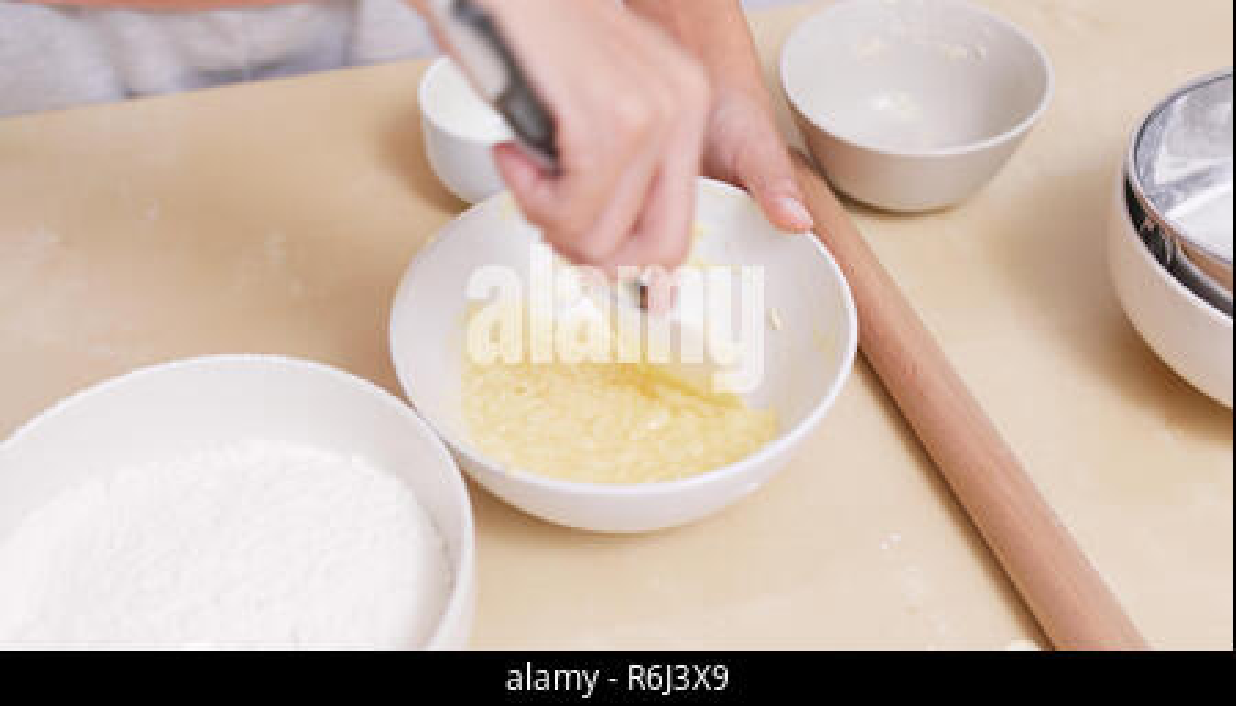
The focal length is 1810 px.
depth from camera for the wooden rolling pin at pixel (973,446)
75.2 centimeters
